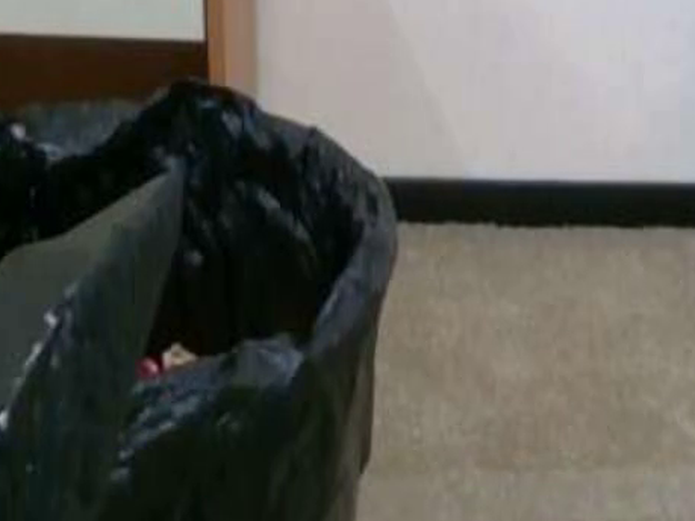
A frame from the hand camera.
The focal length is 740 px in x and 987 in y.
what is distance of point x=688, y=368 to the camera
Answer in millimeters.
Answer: I'd say 763 millimeters.
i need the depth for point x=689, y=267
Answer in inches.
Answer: Maybe 35.8 inches.
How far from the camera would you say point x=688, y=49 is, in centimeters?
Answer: 89.5 centimeters from the camera.
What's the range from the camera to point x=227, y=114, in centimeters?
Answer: I'd estimate 45.0 centimeters.
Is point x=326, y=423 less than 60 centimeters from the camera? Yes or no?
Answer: yes
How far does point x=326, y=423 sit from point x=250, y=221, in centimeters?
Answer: About 20.1 centimeters, straight-line.
